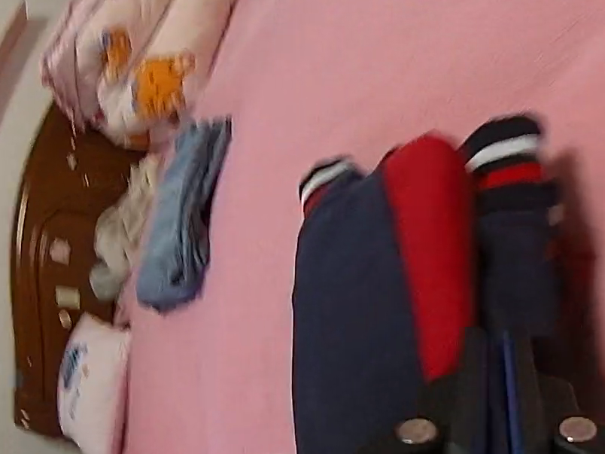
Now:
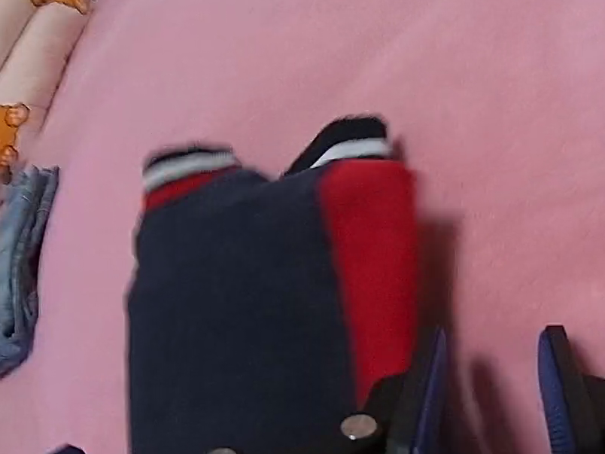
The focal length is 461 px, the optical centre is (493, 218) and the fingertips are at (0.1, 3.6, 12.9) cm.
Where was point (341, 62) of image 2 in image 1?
[543, 47]
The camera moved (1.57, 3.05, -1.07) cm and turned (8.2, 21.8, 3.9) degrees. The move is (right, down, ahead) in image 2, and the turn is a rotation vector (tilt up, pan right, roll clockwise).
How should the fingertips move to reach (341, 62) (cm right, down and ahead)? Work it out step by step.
In image 1: (543, 47)
Lens distortion: too large to triangulate
Estimated depth: about 21.4 cm
Right of the camera: about -7.6 cm
Down from the camera: about -7.9 cm
From the fingertips = (right, down, depth) - fingertips = (-7.6, -7.9, 21.4) - (0.1, 3.6, 12.9) = (-7.7, -11.5, 8.5) cm
Between the fingers? no
